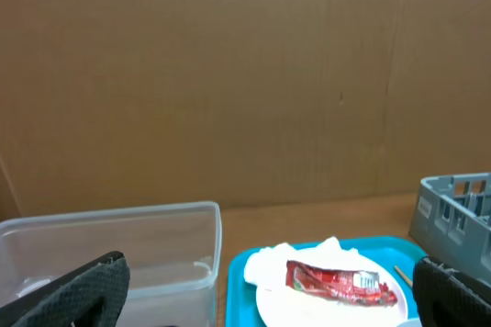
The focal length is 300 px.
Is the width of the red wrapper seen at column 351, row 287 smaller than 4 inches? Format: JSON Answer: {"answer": true}
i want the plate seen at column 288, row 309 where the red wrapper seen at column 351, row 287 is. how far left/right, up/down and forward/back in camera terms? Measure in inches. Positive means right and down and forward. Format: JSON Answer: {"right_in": 3.1, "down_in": -1.1, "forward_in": 0.0}
